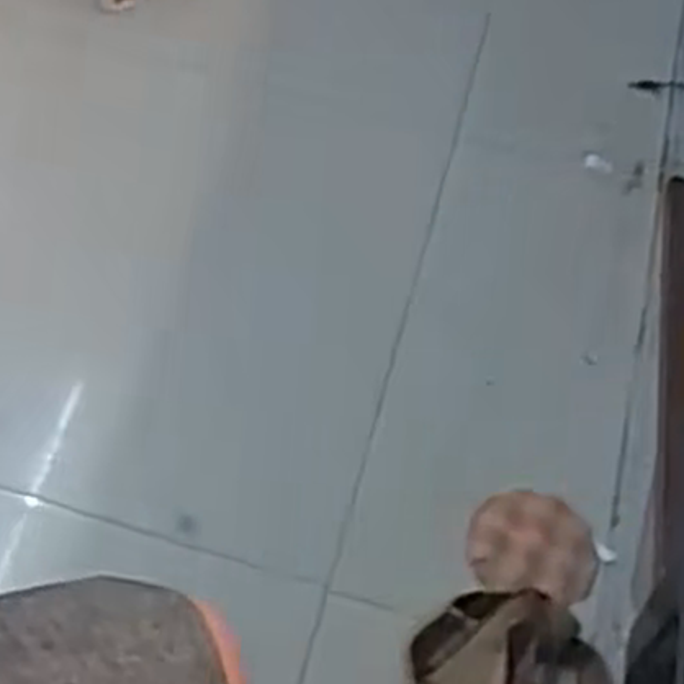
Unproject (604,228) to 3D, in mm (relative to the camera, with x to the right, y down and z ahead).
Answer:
(298, -130, 1553)

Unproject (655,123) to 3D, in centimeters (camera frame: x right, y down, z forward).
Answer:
(38.0, -26.7, 166.9)

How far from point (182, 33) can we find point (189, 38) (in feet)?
0.037

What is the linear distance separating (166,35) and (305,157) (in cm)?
24.4

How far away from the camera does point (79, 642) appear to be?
0.585 m

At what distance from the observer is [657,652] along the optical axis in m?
1.131

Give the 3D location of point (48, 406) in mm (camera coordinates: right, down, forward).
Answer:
(-446, 98, 1929)

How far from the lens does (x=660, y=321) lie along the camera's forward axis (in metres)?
1.460

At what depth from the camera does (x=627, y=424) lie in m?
1.466

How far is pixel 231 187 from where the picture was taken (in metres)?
1.762

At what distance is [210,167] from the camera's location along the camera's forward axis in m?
1.750

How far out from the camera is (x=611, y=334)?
149.1cm

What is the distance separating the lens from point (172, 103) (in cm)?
168.6

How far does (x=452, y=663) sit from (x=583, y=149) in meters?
0.699

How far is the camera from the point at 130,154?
5.723 ft

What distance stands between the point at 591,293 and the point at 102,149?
681mm
